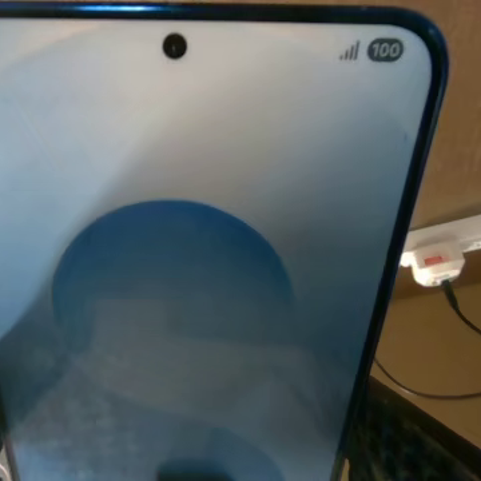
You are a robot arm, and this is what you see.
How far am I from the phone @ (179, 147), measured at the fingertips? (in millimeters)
approx. 56 millimeters
